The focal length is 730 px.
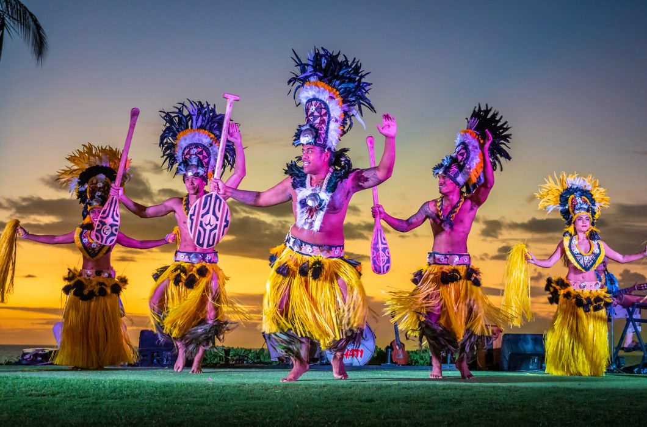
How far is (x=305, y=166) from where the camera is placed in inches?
217

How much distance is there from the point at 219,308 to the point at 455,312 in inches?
82.6

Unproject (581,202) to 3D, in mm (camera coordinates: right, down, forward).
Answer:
(2648, -116, 7500)

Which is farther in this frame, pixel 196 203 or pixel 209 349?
pixel 209 349

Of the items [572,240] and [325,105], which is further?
[572,240]

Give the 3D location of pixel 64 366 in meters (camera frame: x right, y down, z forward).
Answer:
(-2.63, 1.56, 7.43)

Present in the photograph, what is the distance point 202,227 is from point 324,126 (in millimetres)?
1189

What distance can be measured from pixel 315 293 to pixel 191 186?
6.92 feet

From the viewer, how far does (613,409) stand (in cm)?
388

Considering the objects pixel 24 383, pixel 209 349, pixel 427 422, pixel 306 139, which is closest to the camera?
pixel 427 422

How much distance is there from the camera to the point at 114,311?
7.06 meters

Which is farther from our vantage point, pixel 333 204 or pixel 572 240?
pixel 572 240

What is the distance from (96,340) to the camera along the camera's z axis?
687 cm

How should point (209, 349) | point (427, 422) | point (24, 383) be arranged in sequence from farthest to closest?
point (209, 349) → point (24, 383) → point (427, 422)

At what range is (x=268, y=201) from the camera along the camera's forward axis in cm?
574

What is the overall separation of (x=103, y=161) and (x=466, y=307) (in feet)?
12.5

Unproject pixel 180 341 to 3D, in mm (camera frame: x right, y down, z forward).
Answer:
(-1288, 1151, 6590)

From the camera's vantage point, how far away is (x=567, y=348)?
7.18 metres

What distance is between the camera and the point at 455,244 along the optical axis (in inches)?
243

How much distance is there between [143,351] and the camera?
8031 mm

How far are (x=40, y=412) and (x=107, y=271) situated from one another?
3.65 meters

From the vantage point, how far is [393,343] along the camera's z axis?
897 cm

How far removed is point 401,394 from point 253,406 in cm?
100
